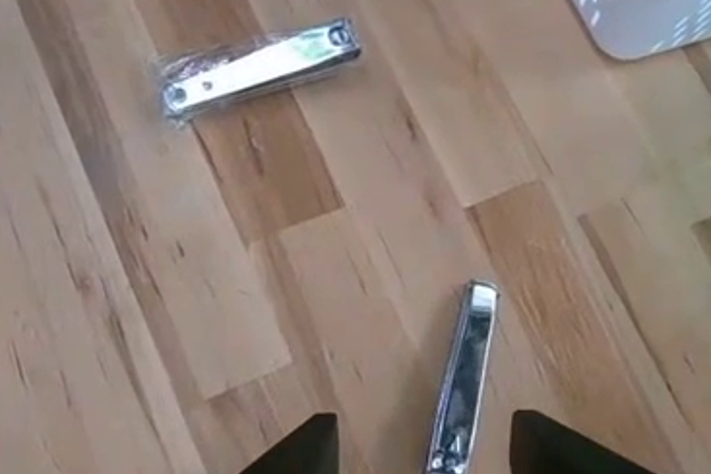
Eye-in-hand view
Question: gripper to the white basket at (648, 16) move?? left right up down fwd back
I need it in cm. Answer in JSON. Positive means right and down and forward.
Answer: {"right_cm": 10.0, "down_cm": -8.5, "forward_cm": 18.5}

